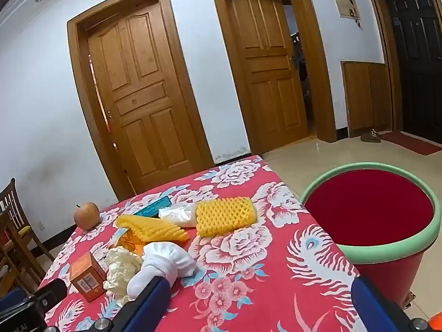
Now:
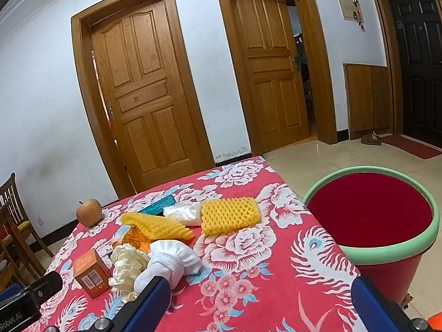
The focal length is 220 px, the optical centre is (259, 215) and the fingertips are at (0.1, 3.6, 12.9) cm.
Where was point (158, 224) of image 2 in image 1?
[152, 226]
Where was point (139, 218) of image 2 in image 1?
[134, 221]
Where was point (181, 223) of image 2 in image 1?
[176, 224]
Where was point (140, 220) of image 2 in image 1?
[134, 222]
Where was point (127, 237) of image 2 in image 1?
[121, 239]
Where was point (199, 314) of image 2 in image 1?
[193, 317]
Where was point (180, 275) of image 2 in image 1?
[173, 277]
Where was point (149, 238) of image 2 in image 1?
[143, 240]
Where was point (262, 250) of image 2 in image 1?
[257, 251]
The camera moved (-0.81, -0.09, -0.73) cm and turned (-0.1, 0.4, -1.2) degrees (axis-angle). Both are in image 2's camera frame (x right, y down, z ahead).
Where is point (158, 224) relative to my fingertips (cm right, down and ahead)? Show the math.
In image 1: (152, 226)
Lens distortion: too large to triangulate
Depth ≈ 25.6 cm
Right of the camera ≈ -12.7 cm
Down from the camera ≈ 1.2 cm
From the fingertips = (right, down, depth) - fingertips = (-12.7, 1.2, 25.6) - (0.1, 3.6, 12.9) = (-12.8, -2.4, 12.7) cm
Is that point where the fingertips would close? no
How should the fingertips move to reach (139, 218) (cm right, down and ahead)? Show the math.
In image 1: (134, 221)
Lens distortion: too large to triangulate
Depth ≈ 25.0 cm
Right of the camera ≈ -15.2 cm
Down from the camera ≈ 0.5 cm
From the fingertips = (right, down, depth) - fingertips = (-15.2, 0.5, 25.0) - (0.1, 3.6, 12.9) = (-15.3, -3.1, 12.1) cm
Is that point where the fingertips would close? no
